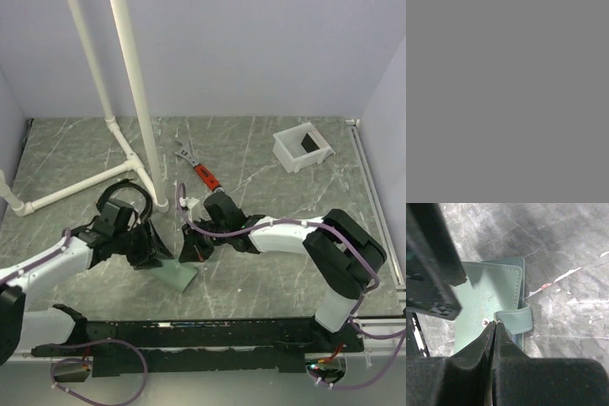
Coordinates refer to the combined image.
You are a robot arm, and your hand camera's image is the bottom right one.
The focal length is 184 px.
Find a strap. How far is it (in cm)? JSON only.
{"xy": [515, 321], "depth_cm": 15.6}
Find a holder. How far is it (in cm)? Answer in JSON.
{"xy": [490, 292], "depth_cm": 16.9}
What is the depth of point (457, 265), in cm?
15.1
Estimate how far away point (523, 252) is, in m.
0.174
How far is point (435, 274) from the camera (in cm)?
10.2
